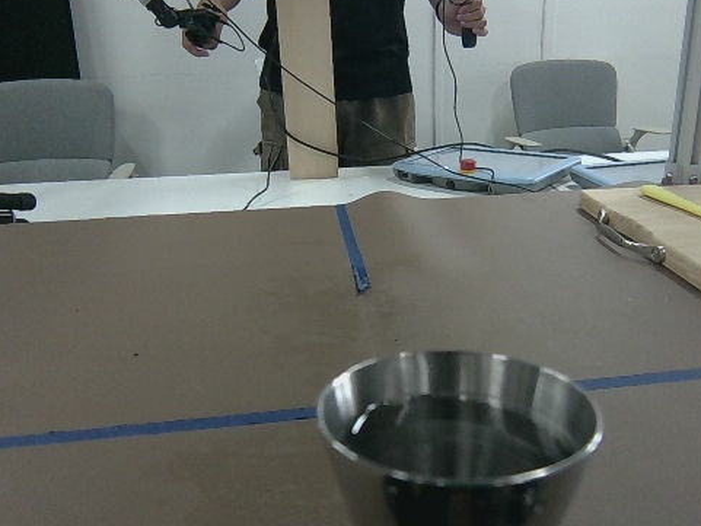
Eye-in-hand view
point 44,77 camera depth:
90.7 inches
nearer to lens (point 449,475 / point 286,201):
Point 449,475
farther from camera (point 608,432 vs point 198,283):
Point 198,283
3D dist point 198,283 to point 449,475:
14.0 inches
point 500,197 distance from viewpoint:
28.3 inches
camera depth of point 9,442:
13.1 inches
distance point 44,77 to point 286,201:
60.7 inches
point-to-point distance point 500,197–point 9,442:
20.7 inches
